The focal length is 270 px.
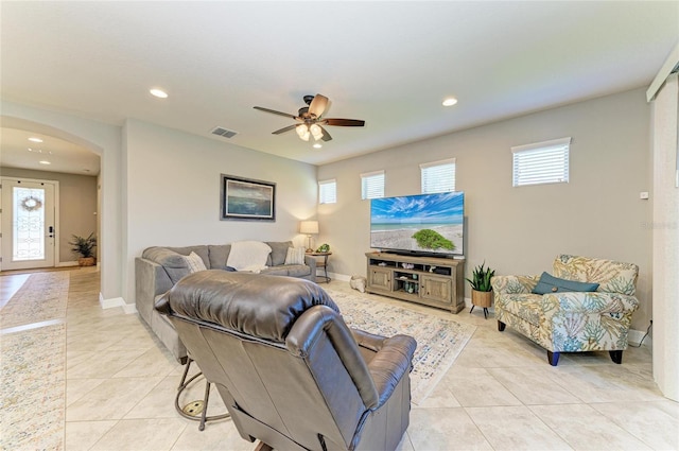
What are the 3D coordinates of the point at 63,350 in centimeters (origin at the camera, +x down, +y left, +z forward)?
(121, 268, 260)

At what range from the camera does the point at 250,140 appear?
15.3ft

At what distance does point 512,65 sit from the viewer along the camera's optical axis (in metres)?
2.46

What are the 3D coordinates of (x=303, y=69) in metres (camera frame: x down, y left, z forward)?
(-1.47, 0.34, 2.52)

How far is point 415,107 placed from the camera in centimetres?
335

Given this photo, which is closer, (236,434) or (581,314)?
(236,434)

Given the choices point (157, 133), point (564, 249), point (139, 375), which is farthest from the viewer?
point (157, 133)

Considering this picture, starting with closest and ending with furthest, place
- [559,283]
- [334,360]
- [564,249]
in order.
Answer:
[334,360] → [559,283] → [564,249]

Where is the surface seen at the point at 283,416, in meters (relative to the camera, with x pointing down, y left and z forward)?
(0.75, 0.22, 1.05)

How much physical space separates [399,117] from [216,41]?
233 cm

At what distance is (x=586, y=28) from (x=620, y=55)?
0.67 metres

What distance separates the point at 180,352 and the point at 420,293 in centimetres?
324

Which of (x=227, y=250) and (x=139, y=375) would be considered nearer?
(x=139, y=375)

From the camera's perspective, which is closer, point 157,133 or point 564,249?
point 564,249

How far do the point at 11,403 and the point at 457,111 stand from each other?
194 inches

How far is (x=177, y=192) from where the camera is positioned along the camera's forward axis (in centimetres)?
425

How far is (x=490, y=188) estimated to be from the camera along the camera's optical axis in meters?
3.93

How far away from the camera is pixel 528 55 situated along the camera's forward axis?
2.33 meters

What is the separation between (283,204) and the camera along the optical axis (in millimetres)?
5805

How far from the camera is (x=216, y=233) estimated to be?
477cm

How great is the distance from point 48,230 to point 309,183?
733 cm

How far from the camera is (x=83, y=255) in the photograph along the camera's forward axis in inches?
299

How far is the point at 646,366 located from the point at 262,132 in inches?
203
